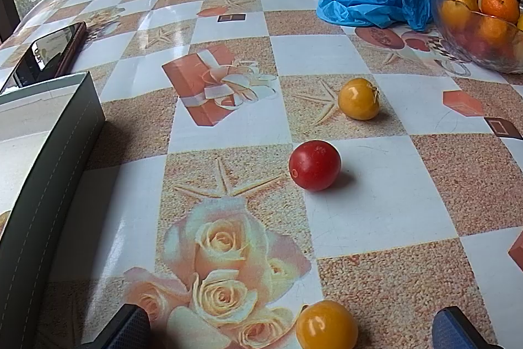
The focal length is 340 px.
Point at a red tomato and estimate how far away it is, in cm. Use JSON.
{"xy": [314, 165], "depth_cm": 13.9}
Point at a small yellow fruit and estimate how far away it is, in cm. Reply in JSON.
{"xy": [327, 329], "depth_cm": 9.7}
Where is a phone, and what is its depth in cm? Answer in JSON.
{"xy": [47, 54], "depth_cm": 24.9}
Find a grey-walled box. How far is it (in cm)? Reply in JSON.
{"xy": [33, 209], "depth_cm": 11.2}
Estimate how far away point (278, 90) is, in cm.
20.0
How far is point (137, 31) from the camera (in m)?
0.277
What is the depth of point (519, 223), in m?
0.141
